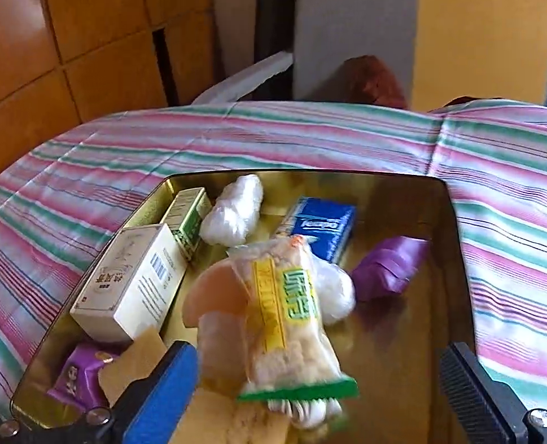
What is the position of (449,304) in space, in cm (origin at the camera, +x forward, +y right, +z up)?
(21.5, 12.1, -5.7)

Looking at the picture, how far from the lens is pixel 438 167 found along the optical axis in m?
0.384

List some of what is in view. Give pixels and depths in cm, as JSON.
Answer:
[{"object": "white wad", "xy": [231, 207], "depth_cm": 29.5}, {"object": "yellow snack packet", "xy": [285, 311], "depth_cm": 18.0}, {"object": "gold metal tray", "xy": [457, 306], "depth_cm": 19.3}, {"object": "blue tissue pack", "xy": [324, 224], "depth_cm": 27.6}, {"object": "white box", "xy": [132, 283], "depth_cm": 23.1}]

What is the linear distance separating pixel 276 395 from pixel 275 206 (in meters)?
0.209

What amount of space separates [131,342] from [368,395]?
16.6cm

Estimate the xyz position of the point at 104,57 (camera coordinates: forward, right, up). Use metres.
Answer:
(0.943, -0.562, 0.535)

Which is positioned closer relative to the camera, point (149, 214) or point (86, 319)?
point (86, 319)

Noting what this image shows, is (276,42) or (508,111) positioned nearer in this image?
(508,111)

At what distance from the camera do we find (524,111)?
0.415 metres

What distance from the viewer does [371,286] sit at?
8.79 inches

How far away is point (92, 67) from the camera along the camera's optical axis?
91.3cm

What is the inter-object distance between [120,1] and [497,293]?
1.264m

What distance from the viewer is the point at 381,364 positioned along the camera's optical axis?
0.210m

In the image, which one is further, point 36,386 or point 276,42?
point 276,42

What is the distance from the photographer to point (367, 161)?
401mm

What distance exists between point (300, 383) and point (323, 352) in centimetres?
2.0

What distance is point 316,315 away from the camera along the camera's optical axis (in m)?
0.180

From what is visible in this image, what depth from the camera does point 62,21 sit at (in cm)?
76.2
